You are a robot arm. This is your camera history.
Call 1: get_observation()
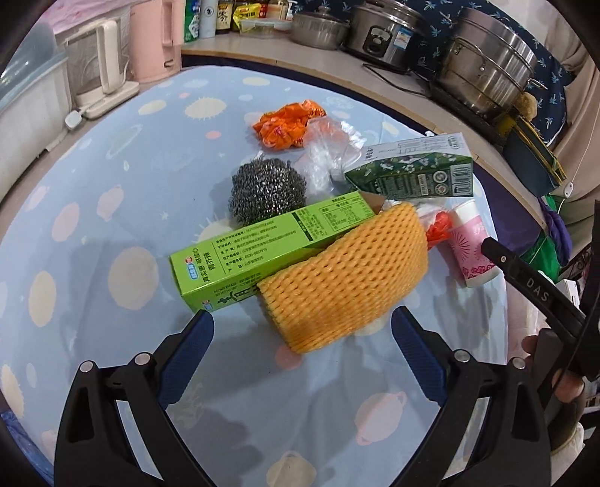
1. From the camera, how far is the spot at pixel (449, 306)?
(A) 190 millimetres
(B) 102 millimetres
A
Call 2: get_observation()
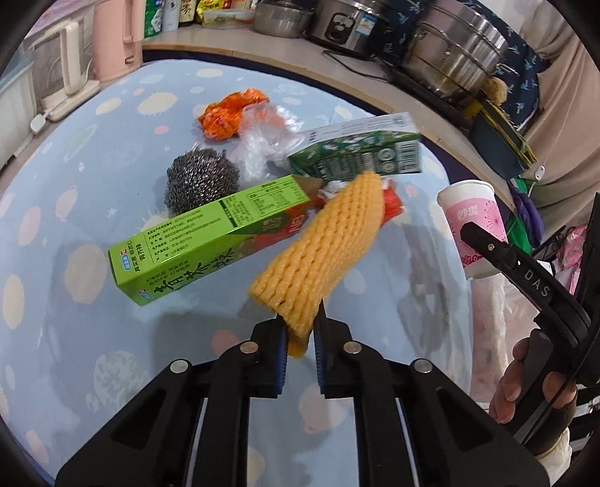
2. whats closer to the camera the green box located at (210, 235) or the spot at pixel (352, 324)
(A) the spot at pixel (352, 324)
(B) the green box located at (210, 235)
B
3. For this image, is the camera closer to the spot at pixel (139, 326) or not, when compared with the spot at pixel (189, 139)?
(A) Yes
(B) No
A
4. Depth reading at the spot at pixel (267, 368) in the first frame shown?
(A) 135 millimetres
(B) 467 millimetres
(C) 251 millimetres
A
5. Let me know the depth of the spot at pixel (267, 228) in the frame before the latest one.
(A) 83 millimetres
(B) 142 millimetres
B
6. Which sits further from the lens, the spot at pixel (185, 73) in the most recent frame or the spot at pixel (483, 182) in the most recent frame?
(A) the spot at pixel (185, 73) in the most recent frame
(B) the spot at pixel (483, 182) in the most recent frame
A
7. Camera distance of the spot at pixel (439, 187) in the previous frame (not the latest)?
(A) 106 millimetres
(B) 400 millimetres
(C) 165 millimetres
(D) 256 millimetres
C
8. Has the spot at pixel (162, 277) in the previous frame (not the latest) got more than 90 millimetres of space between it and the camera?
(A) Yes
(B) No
A
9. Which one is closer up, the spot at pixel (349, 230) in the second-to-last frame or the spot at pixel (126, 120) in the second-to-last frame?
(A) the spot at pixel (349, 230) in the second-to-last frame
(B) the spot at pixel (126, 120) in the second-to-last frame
A
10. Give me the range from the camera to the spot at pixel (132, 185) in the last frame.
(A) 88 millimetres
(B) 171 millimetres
B
